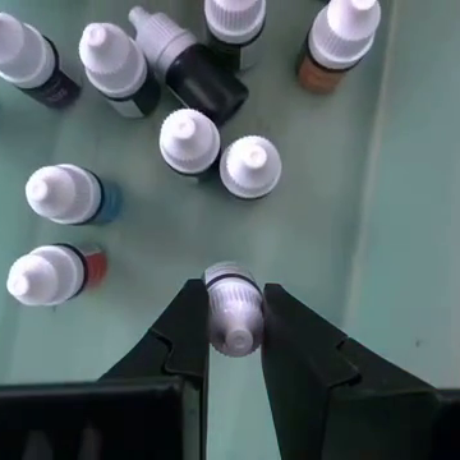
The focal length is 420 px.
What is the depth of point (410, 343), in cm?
14.9
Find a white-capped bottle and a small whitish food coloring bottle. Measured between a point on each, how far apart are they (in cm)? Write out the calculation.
White-capped bottle: at (113, 58), depth ≈ 11.3 cm
Small whitish food coloring bottle: at (76, 198), depth ≈ 11.7 cm
Difference across the image ≈ 4.0 cm
Depth difference = 11.7 − 11.3 = 0.4 cm
Total distance = √(difference across the image² + depth difference²) = √(4.0² + 0.4²) = 4.0 cm
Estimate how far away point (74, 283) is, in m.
0.125
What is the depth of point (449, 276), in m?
0.148
